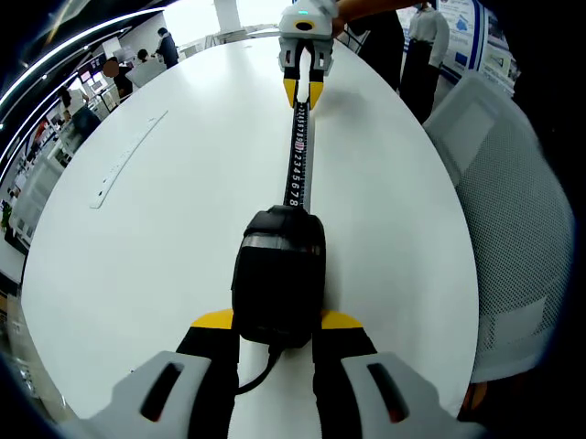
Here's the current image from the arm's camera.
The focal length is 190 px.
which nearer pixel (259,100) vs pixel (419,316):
pixel (419,316)
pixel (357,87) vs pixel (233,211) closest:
pixel (233,211)
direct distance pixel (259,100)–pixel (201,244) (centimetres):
30
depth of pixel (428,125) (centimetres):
27
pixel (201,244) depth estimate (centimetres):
18
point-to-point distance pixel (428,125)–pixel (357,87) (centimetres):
19
